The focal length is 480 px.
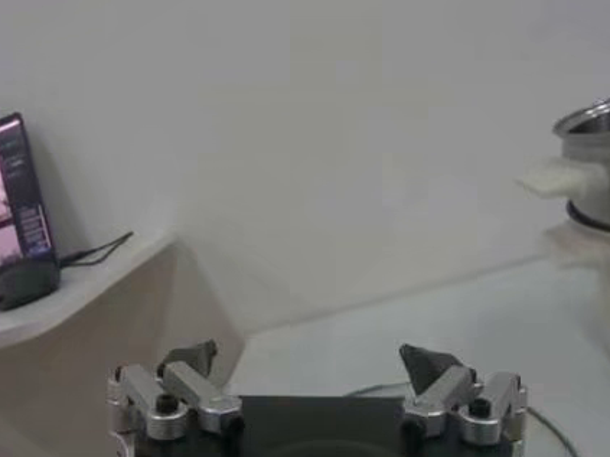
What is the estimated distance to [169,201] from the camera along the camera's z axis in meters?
0.748

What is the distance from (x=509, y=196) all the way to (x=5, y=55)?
79.5 centimetres

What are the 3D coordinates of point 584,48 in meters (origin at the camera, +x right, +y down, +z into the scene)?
(0.363, -0.234, 0.624)

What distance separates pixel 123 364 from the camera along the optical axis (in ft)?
2.708

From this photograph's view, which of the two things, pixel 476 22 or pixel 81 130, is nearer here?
pixel 476 22

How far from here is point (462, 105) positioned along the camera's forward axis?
0.662m

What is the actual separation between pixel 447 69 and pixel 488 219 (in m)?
0.220

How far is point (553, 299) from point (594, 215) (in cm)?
24.0

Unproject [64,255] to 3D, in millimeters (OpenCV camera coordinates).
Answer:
(-409, 47, 791)

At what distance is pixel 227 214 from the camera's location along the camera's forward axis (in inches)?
29.21

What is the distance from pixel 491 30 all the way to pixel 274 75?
296mm

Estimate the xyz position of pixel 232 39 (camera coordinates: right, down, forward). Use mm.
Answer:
(-103, -269, 677)

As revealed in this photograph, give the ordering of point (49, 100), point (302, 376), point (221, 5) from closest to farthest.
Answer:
1. point (302, 376)
2. point (221, 5)
3. point (49, 100)

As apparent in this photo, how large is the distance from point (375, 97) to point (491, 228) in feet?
0.833

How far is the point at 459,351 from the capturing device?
0.541 meters

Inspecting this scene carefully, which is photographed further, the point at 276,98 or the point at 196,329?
the point at 196,329

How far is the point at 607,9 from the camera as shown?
1.996ft

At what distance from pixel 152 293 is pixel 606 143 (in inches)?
26.56

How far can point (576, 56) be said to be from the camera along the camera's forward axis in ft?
2.061

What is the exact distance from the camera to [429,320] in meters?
0.634

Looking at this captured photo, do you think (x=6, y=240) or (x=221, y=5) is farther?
(x=6, y=240)

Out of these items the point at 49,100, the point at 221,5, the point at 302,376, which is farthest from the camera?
the point at 49,100

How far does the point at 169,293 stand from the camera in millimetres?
786
